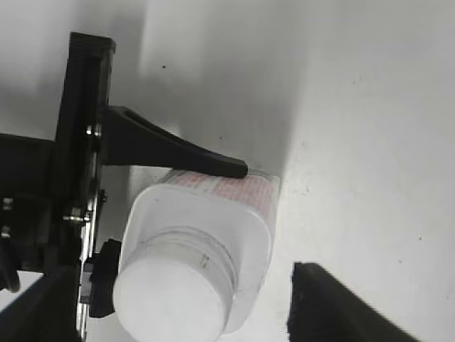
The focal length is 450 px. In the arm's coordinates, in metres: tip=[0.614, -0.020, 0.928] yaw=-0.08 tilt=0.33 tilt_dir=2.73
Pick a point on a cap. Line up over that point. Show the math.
Cap: at (167, 307)
Spot straight below the gripper: (204, 263)
Error right in the picture ≈ -0.010 m
Error up in the picture ≈ -0.014 m
Picture right, in the arm's axes = (cos(yaw), sin(yaw)) = (cos(-0.08), sin(-0.08)) = (0.997, -0.080)
Picture up, in the arm's axes = (-sin(yaw), cos(yaw)) = (0.080, 0.997)
Move = error right × picture right + error up × picture up = -0.010 × (0.997, -0.080) + (-0.014) × (0.080, 0.997) = (-0.011, -0.013) m
Target = tip + move = (0.614, -0.020) + (-0.011, -0.013) = (0.603, -0.033) m
Distance to move = √((-0.011)² + (-0.013)²) = 0.017 m
Lined up already (within 0.02 m)? 0.017 < 0.02, so yes
